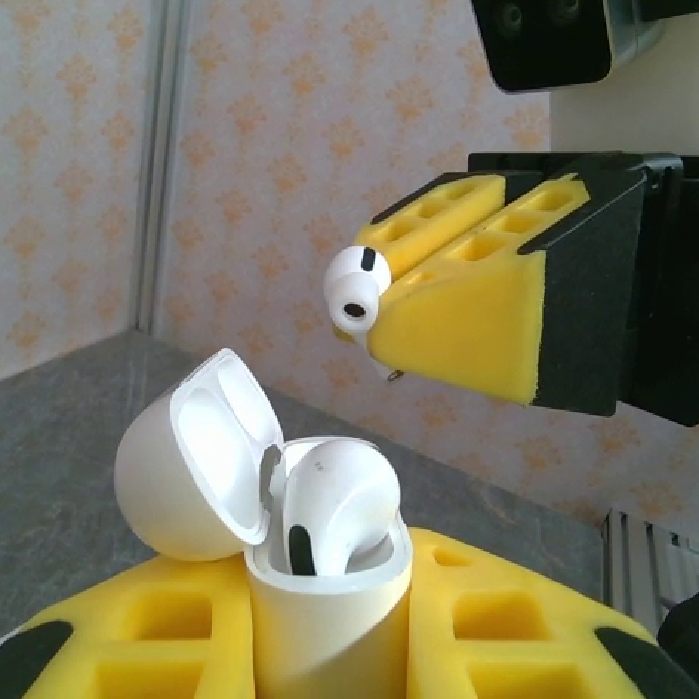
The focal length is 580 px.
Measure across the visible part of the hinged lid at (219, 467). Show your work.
Physical span ~ 2.0 cm
Endpoints: (148, 406), (268, 509)
Span in pixels = sqrt((268 - 148)**2 + (509 - 406)**2) = 158 px
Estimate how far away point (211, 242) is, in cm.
85.4
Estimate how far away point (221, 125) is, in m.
0.789
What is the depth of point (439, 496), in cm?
67.6
